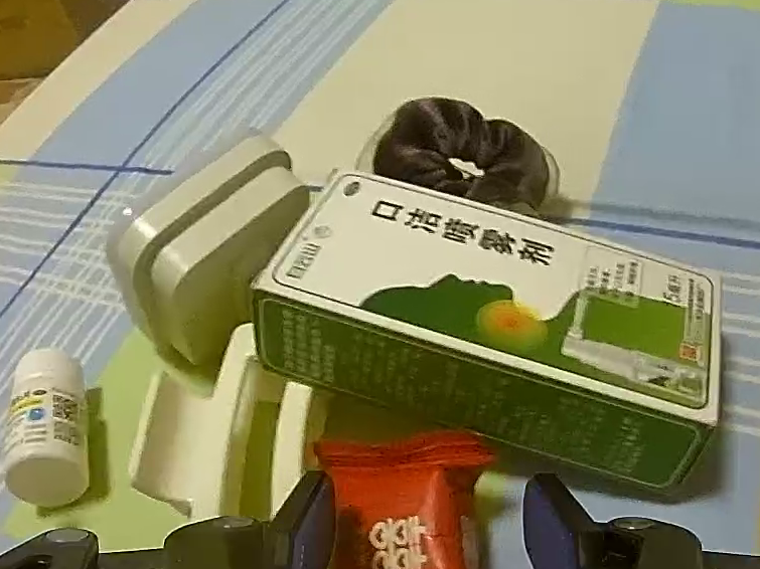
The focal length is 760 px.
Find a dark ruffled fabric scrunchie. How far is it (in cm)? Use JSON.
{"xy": [464, 144], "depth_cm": 24.3}
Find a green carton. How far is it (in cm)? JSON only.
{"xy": [479, 340], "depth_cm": 17.3}
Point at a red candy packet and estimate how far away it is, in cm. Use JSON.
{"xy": [406, 561], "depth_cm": 16.3}
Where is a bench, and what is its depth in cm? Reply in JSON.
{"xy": [721, 58], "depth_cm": 31.7}
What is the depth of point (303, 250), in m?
0.188
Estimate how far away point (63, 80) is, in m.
0.418
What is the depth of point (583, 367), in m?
0.171
